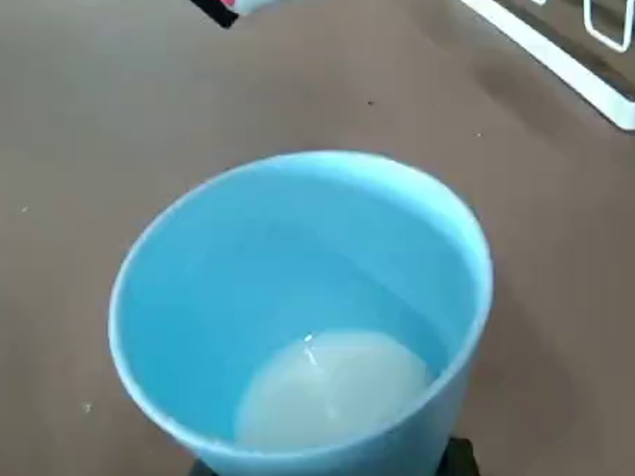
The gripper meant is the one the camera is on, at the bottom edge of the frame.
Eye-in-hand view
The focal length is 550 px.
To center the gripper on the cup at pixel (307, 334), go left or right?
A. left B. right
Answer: A. left
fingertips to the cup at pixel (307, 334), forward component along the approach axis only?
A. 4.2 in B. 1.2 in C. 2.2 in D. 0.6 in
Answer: D. 0.6 in
